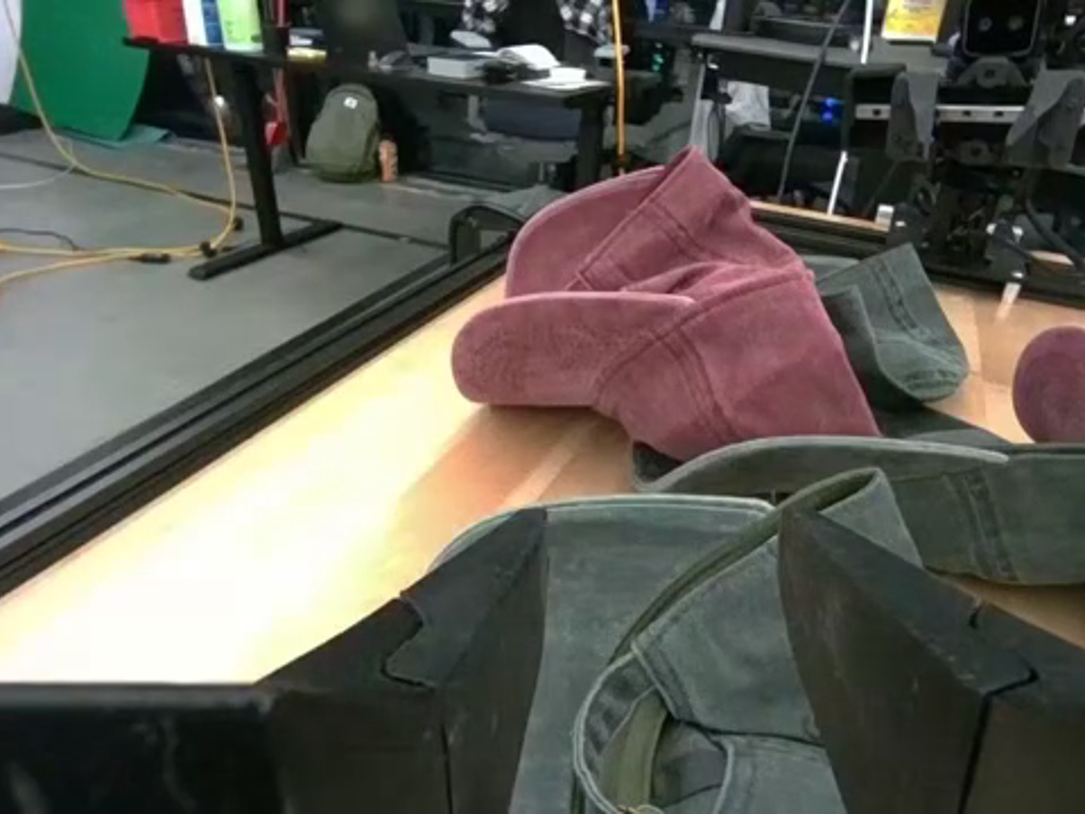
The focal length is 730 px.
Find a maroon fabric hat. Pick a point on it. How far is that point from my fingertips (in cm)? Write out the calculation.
Where the fingertips would meet: pixel (670, 544), depth ≈ 11.0 cm
Maroon fabric hat: pixel (658, 326), depth ≈ 35.3 cm
Forward = object depth − fingertip depth = 35.3 − 11.0 = 24.3 cm
Right of the fingertips ≈ 1.7 cm
Down from the fingertips ≈ -6.2 cm
Distance = √(forward² + right² + down²) = √(24.3² + 1.7² + (-6.2)²) = 25.1 cm
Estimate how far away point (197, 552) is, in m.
0.324
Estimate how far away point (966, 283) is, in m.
0.704
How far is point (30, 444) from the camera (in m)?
2.003
